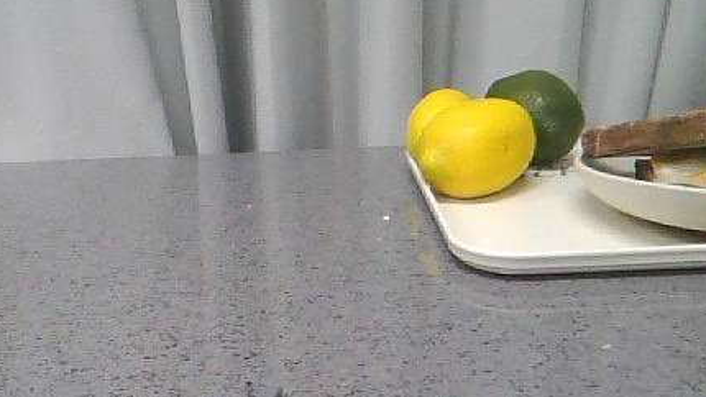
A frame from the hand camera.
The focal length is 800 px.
**Splitting the photo down the middle, which half would be safe to throw away if the whole lemon at pixel (476, 146) is needed, right or left?**
left

**Would cropping away the right half of this picture keep the part of the tray at pixel (542, 225) in view?**
no

